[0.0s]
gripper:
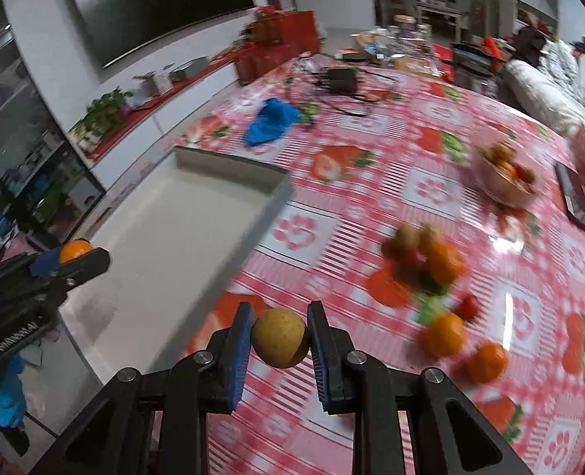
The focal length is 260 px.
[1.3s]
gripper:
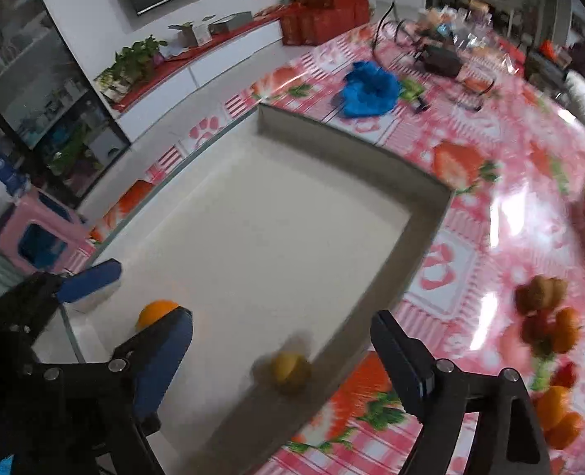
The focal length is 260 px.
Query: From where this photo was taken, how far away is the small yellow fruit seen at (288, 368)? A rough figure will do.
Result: I'd say 140 millimetres.
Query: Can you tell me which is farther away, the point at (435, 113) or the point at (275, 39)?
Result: The farther one is the point at (275, 39).
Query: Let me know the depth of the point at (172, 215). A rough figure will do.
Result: 227 millimetres or so.
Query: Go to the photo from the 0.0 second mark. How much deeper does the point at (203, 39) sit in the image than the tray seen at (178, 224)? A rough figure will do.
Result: by 1399 millimetres
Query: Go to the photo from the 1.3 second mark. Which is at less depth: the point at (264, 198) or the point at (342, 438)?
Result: The point at (342, 438), I think.
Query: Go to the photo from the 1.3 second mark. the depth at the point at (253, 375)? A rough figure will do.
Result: Roughly 151 millimetres.
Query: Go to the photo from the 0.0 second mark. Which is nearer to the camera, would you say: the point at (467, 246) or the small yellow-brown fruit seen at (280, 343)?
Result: Looks like the small yellow-brown fruit seen at (280, 343).
